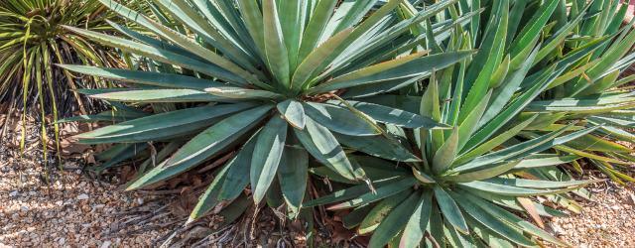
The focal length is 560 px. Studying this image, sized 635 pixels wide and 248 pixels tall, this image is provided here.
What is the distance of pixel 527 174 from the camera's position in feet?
8.32

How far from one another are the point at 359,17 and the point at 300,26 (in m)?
0.28

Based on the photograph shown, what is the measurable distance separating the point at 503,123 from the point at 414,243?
0.65 meters

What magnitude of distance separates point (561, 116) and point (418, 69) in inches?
27.1

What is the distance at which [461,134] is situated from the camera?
218cm

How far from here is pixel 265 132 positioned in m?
2.22

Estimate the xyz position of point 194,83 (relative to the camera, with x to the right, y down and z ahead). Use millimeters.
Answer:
(-513, -168, 2350)

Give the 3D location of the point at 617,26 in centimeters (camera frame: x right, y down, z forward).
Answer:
(164, -54, 307)

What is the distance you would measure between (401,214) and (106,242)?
4.09ft

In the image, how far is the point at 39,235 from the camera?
240 centimetres

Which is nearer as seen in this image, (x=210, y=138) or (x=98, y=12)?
(x=210, y=138)

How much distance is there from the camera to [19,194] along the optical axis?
8.42 feet

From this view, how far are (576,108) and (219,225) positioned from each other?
5.64 ft

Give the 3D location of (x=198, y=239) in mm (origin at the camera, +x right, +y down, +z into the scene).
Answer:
(-512, 500, 2424)

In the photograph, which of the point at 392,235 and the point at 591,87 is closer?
the point at 392,235

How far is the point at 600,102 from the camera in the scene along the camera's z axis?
9.19 feet

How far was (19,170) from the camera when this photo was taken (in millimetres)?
2668

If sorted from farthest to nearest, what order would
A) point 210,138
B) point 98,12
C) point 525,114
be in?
point 98,12
point 525,114
point 210,138

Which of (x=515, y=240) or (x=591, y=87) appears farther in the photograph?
(x=591, y=87)

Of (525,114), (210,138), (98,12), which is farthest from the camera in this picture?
(98,12)

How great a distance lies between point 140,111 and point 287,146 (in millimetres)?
805

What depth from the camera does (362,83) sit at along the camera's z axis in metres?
2.17

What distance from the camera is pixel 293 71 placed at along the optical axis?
2281 mm
